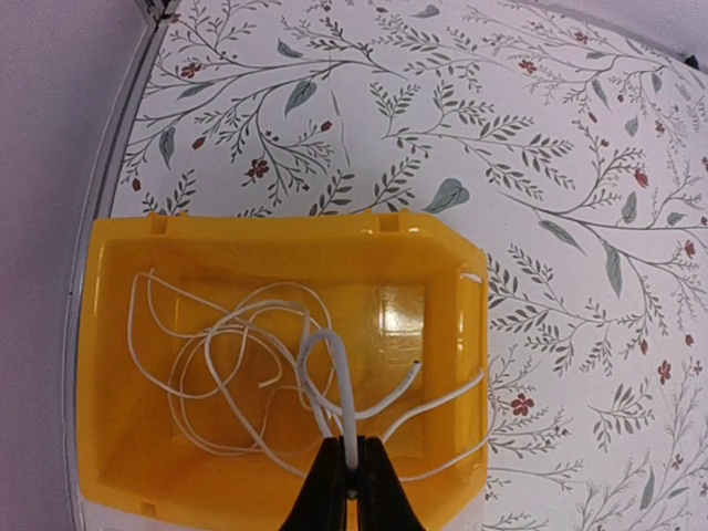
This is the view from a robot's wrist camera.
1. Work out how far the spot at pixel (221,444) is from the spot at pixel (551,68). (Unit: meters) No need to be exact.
about 0.36 m
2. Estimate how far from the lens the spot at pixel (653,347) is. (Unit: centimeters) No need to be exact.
about 20 cm
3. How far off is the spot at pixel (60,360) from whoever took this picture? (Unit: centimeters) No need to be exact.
about 23 cm
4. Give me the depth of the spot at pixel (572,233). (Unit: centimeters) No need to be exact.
about 22 cm
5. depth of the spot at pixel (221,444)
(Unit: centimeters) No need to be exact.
about 18 cm
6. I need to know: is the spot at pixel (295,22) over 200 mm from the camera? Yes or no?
yes
